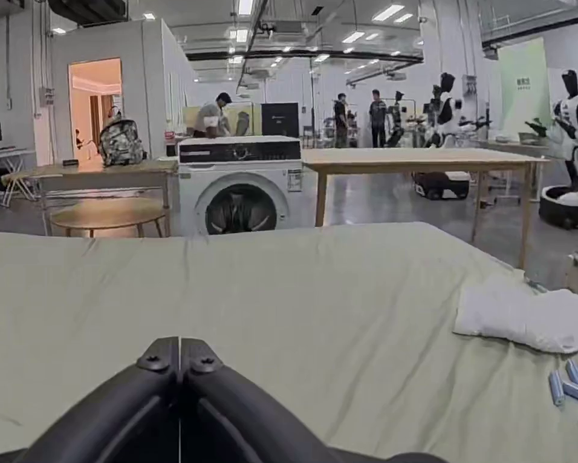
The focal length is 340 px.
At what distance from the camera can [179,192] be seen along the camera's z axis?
1.56 m

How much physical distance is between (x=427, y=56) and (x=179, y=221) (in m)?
6.80

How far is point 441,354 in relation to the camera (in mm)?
545

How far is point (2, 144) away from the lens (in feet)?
15.01

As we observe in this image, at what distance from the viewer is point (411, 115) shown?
21.664 ft

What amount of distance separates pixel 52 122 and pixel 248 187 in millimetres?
5999

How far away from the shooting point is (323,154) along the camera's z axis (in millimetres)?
1944

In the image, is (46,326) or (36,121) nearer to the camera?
(46,326)

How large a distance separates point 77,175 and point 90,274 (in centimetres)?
100.2

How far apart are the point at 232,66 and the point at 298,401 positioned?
8.72m

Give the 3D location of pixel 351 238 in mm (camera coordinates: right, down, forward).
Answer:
(202, 23, 1114)

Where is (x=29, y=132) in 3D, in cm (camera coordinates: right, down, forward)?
(-456.0, -175.0, 471.3)

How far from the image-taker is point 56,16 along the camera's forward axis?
483.2 centimetres

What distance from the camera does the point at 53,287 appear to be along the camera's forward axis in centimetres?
66.5

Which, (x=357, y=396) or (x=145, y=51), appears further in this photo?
(x=145, y=51)

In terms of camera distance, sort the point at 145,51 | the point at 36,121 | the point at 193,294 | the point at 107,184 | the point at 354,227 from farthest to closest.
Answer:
1. the point at 145,51
2. the point at 36,121
3. the point at 107,184
4. the point at 354,227
5. the point at 193,294

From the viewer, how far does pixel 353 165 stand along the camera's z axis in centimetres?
169.7
